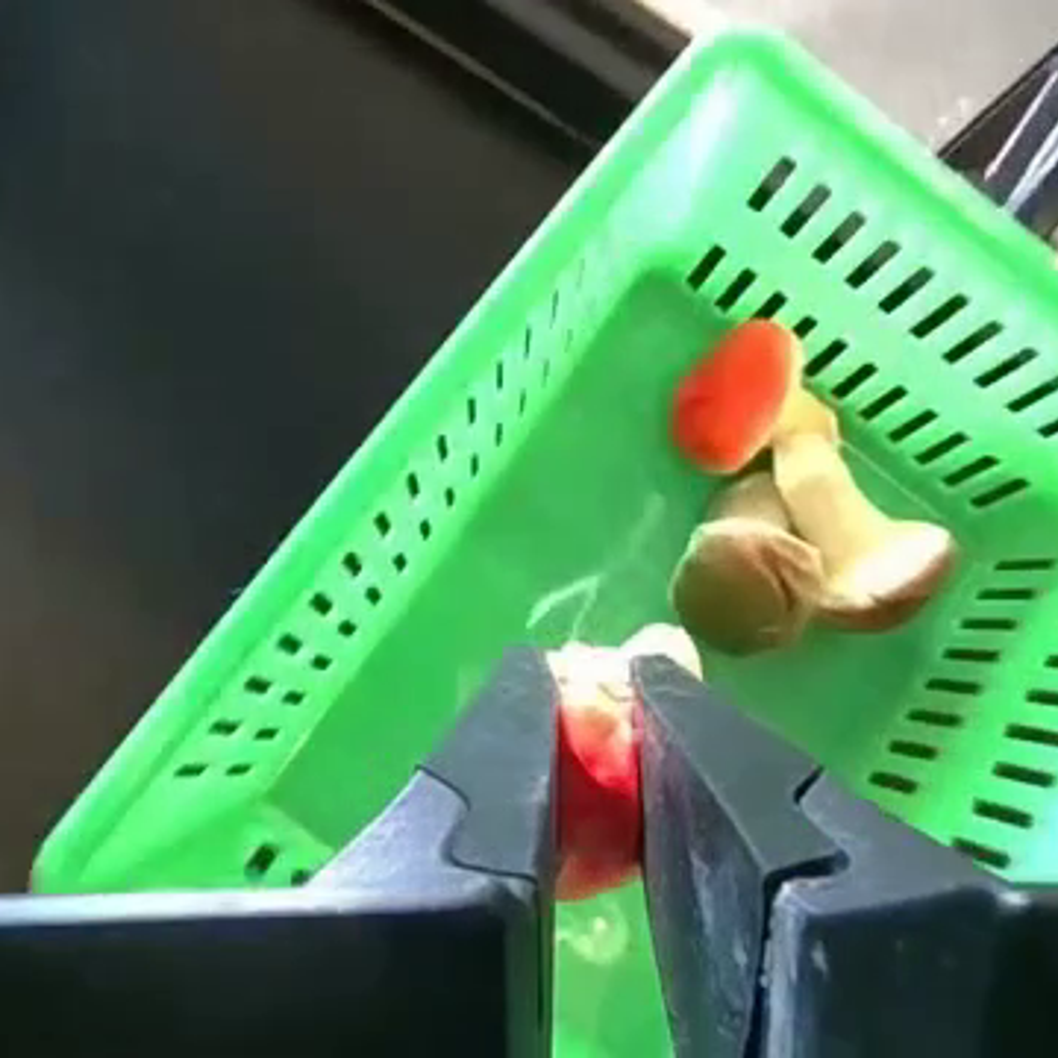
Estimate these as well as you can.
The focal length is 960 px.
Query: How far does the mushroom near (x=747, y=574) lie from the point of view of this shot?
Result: 17 centimeters.
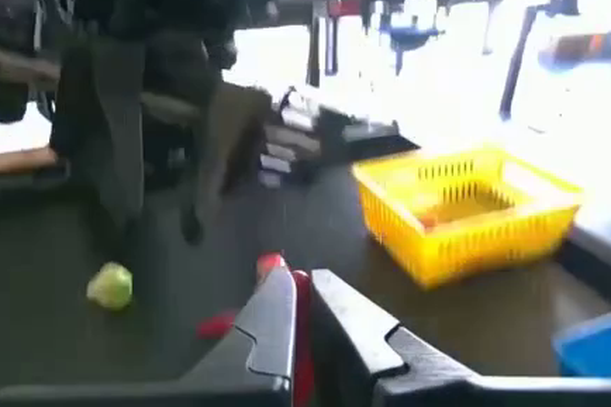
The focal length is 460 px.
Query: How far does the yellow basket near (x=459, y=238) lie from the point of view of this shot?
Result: 32 centimeters.
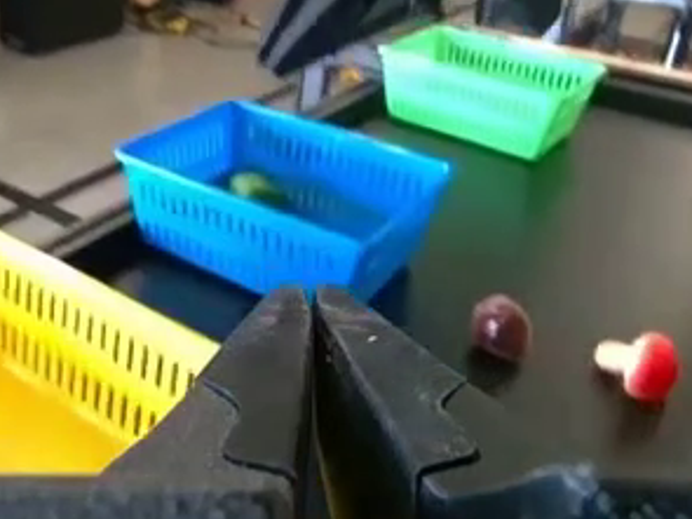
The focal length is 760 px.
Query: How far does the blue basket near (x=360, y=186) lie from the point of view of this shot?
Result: 45 centimeters.
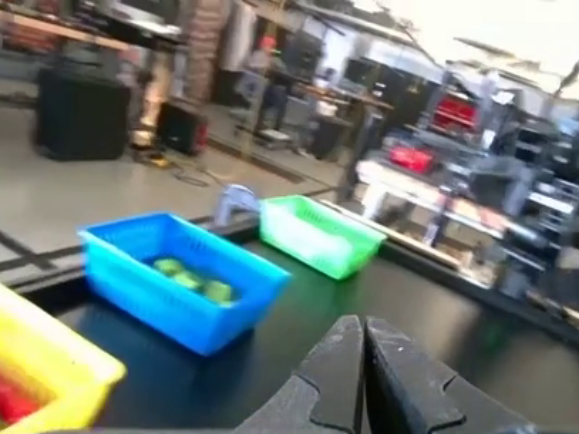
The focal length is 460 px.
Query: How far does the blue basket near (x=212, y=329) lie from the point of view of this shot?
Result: 35 centimeters.
